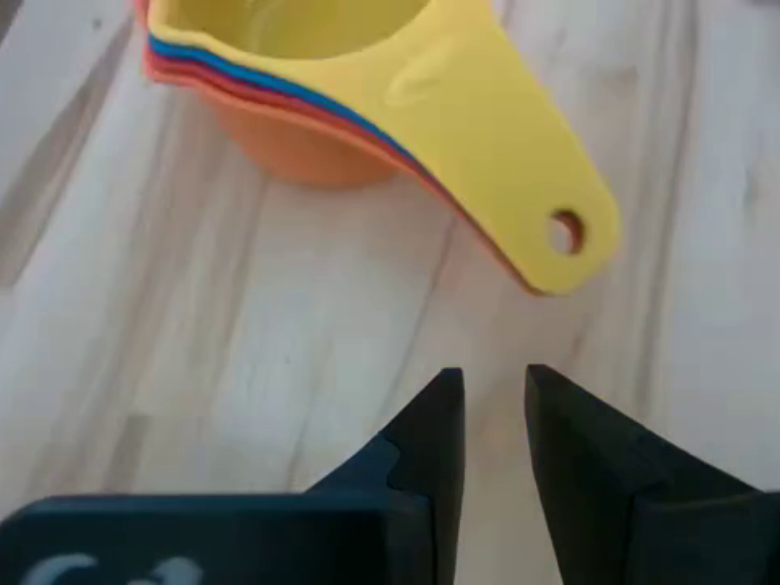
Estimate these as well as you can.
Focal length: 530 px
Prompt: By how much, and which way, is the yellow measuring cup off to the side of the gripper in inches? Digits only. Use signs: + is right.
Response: -0.7

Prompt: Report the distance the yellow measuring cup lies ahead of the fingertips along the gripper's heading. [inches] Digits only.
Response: 1.5

